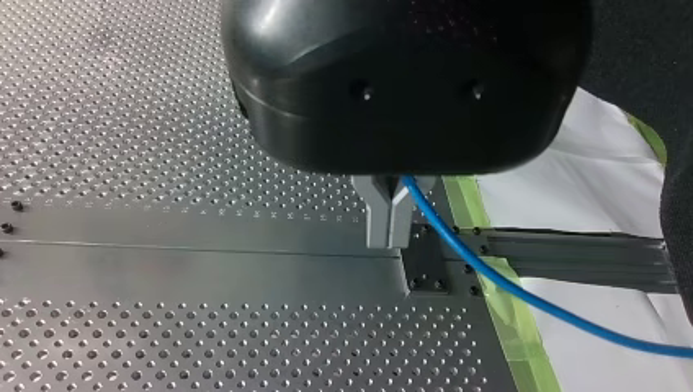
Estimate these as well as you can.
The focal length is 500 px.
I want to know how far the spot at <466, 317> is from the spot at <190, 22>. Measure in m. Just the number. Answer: 0.644
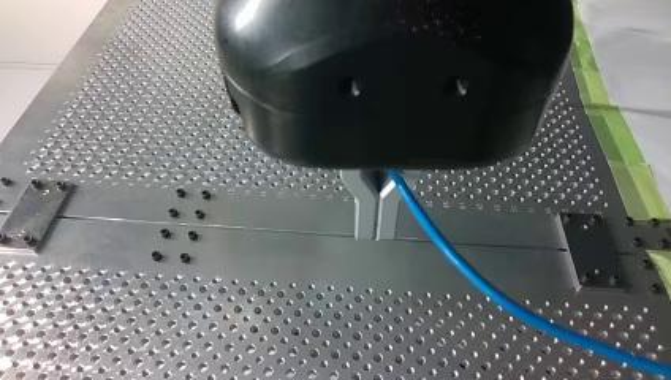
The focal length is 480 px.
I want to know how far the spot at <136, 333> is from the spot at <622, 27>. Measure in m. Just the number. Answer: 0.912
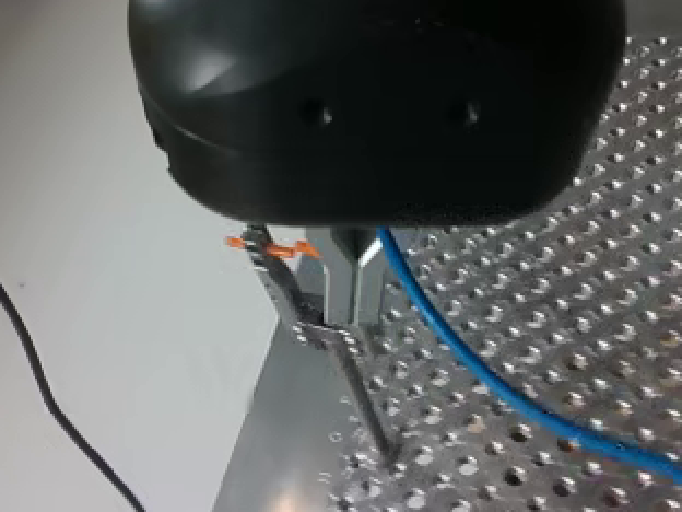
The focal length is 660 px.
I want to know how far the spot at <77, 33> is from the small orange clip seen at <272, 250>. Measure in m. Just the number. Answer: 1.886
